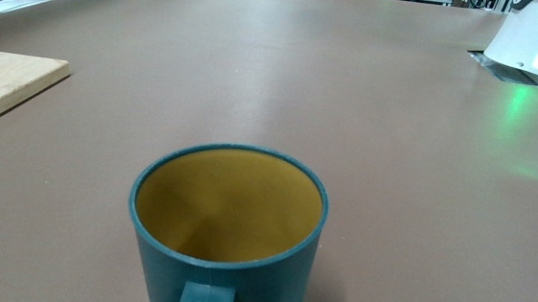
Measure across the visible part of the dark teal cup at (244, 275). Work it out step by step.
Real size ≈ 6.9 cm
Edges: (149, 297), (312, 261)
Size in pixels = √((312 − 149)² + (297 − 261)²) = 167 px
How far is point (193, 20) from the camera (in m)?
0.80
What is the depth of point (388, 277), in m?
0.25
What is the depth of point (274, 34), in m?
0.76
